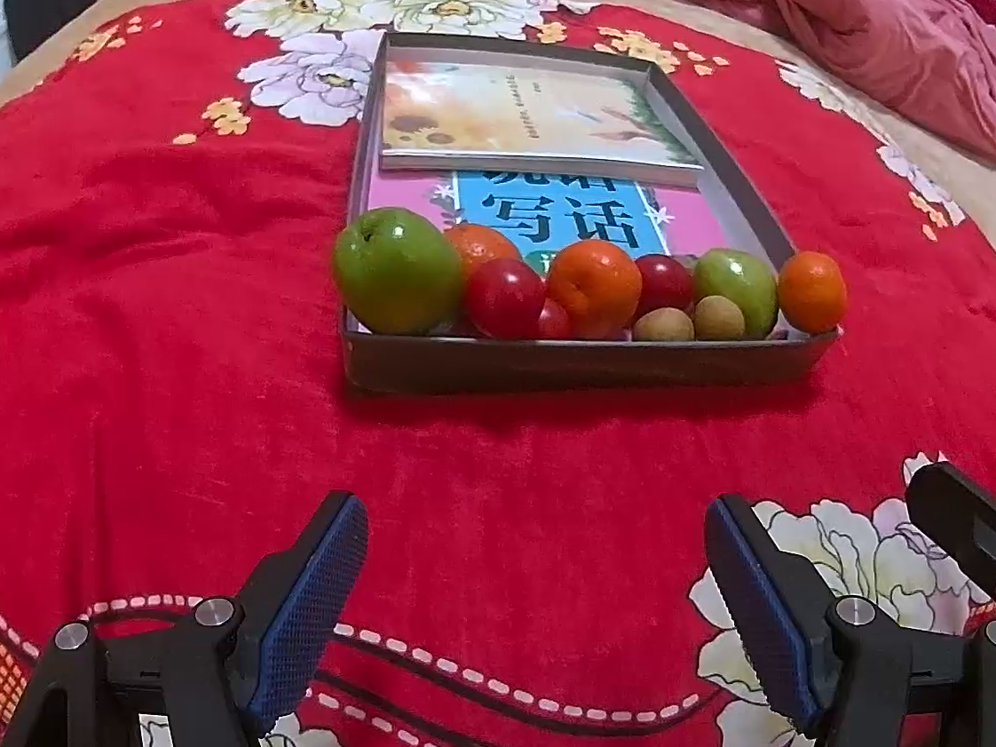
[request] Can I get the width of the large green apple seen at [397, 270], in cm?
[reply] 4.3 centimetres
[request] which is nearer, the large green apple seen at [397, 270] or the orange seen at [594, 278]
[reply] The large green apple
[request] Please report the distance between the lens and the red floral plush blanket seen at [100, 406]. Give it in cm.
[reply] 16.9 centimetres
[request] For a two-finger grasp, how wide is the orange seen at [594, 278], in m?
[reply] 0.035 metres
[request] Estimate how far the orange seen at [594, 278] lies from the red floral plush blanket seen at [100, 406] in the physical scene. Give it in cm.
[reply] 21.1 centimetres
